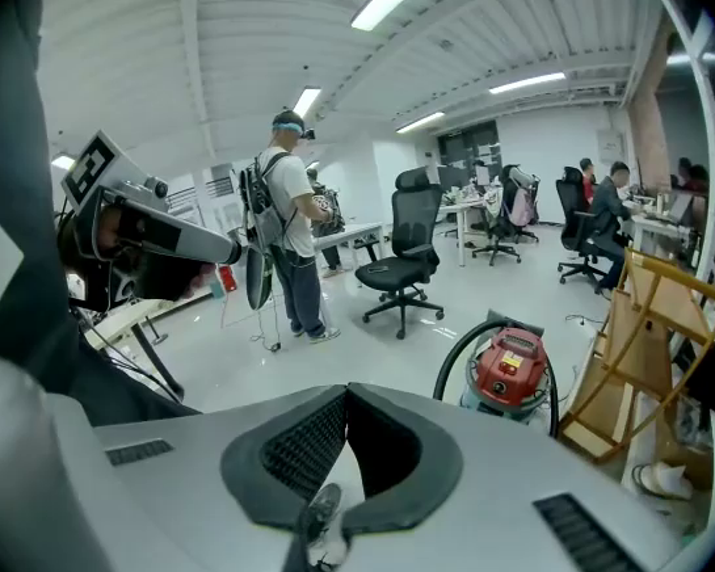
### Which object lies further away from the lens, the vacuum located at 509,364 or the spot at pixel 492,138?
The spot at pixel 492,138 is further away.

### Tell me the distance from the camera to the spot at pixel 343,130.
I'd say 394 cm.

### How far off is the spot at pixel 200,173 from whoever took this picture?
It's 309 cm away.

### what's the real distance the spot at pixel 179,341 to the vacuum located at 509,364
Around 322 cm, point to point.

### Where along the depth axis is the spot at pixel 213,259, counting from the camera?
Around 14 cm.

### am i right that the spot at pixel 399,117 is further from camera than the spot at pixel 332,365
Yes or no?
yes

